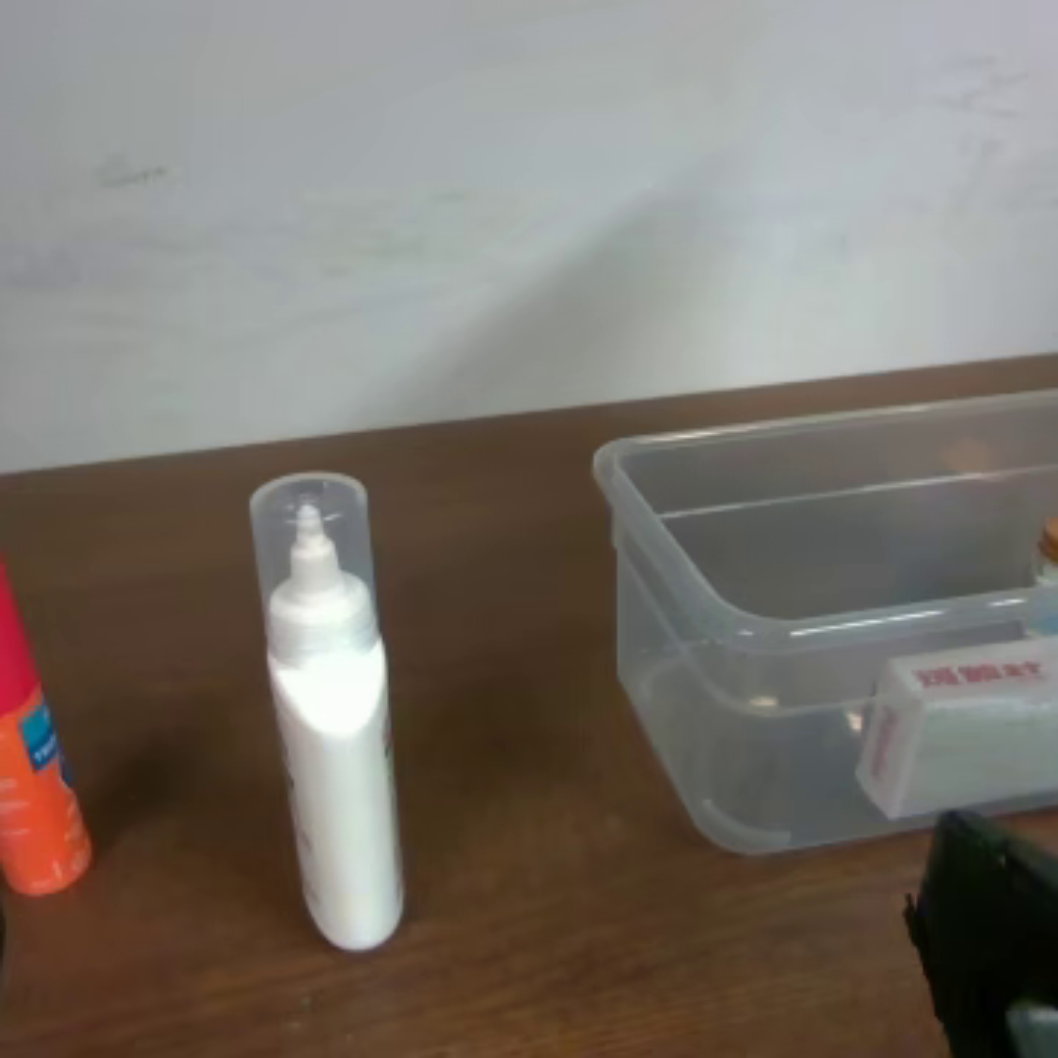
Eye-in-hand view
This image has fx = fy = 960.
1. Suppose another picture is butted against this photo's right edge. Is the white bottle seen at <324, 630> nearer that shared border than the opposite edge?
no
2. Which side should I shove the container seen at <827, 533> from, left or right, so it slides out of the frame across the closer side edge?
left
